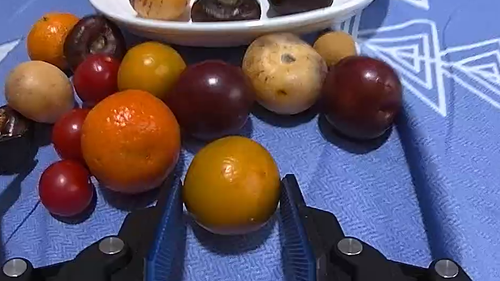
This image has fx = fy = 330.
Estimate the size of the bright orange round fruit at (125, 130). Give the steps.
True size: about 4.4 cm
Edges: (108, 96), (154, 187)
Size in the image = sqrt((154 - 108)^2 + (187 - 96)^2) = 102 px
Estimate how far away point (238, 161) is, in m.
0.11
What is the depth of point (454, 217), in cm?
10.5
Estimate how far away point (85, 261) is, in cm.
6.8
